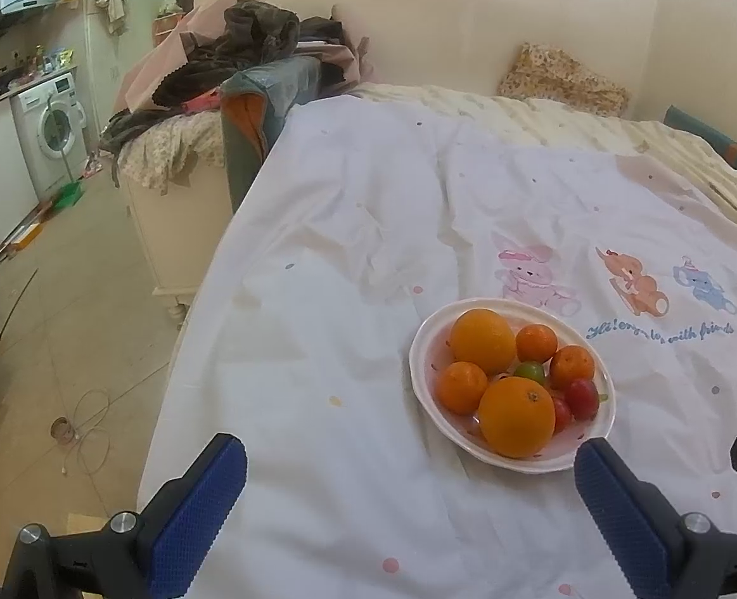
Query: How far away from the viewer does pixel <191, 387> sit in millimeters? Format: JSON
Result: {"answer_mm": 322}
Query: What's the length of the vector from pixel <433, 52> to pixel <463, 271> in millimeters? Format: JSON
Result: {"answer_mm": 1376}
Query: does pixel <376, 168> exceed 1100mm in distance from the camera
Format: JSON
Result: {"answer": false}
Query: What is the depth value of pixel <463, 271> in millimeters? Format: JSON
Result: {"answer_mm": 447}
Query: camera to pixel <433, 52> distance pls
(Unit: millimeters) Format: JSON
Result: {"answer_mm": 1381}
